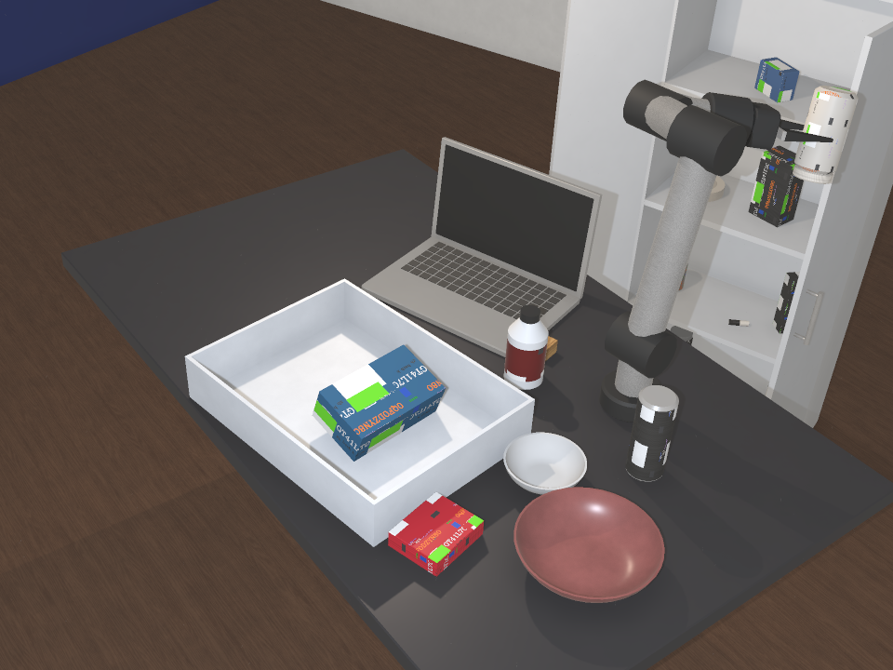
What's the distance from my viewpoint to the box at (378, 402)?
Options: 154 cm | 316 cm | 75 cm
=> 154 cm
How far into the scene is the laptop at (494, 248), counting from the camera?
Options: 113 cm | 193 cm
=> 193 cm
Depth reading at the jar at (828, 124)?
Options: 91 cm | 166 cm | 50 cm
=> 166 cm
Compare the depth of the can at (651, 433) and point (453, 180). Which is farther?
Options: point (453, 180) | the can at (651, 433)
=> point (453, 180)
